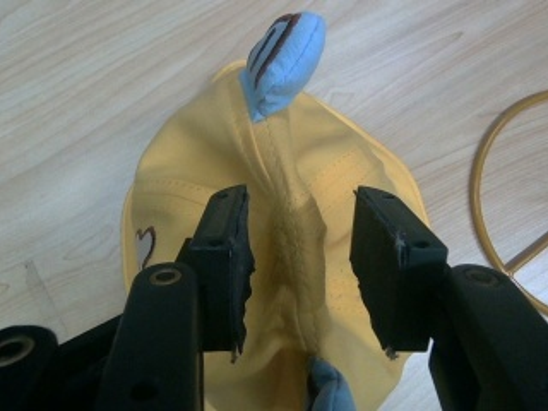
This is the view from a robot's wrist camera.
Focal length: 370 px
Question: Give me the range from the camera to the spot at pixel [485, 216]. Give it in cm. Round it. Digits only.
Answer: 25

Question: Give me the range from the camera to the spot at pixel [182, 77]. Give it in cm. Round it. Digits only.
Answer: 26

Question: Give me the range from the camera to the spot at pixel [439, 107]. Give it in cm. Round it. Digits only.
Answer: 26

Question: Give me the range from the camera to the spot at pixel [62, 98]. Give it in cm. Round it. Digits only.
Answer: 25

Question: Give me the range from the camera to the spot at pixel [17, 72]. Give it in cm. Round it. Digits only.
Answer: 25

Question: Give me the range from the camera to the spot at pixel [67, 23]. Give it in cm. Round it. Digits only.
Answer: 26

Question: Find the depth of the spot at pixel [386, 96]. Give it in cm. Round it. Digits only.
Answer: 26

